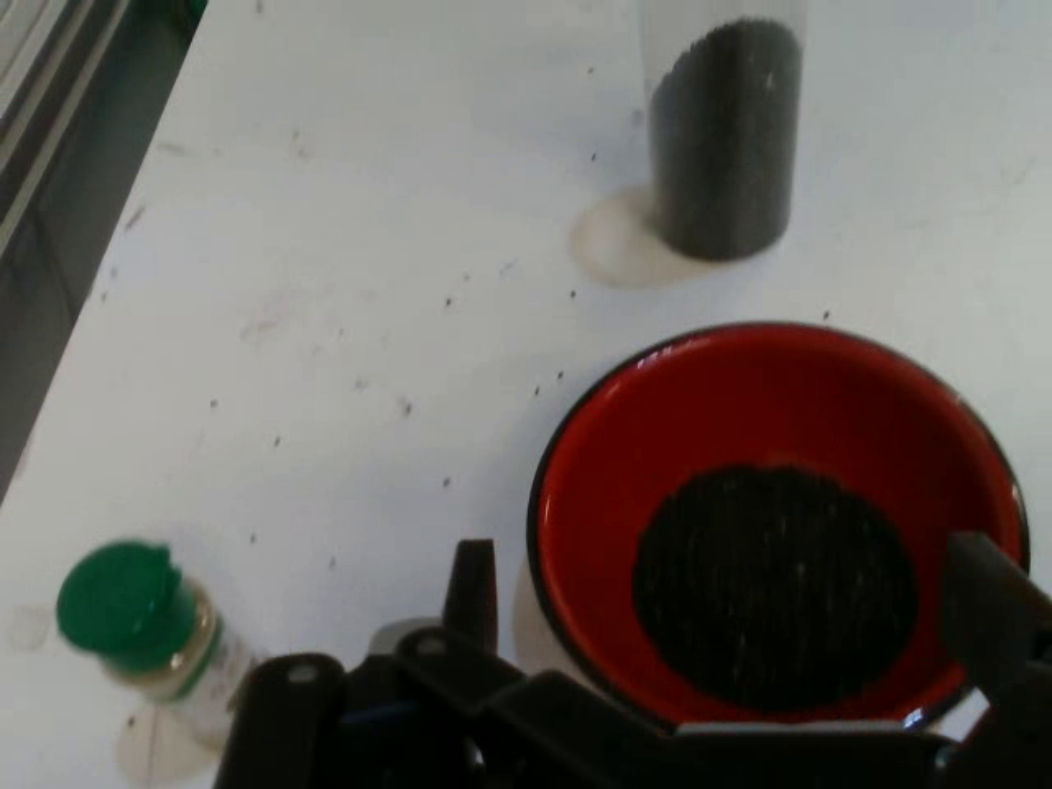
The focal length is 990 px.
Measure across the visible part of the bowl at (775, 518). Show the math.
Real size: about 15.6 cm
Edges: (528, 525), (1024, 525)
Size in pixels = 1024 - 528 = 496 px
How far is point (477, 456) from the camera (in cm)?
42.9
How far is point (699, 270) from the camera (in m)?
0.47
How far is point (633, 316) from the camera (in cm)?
45.7
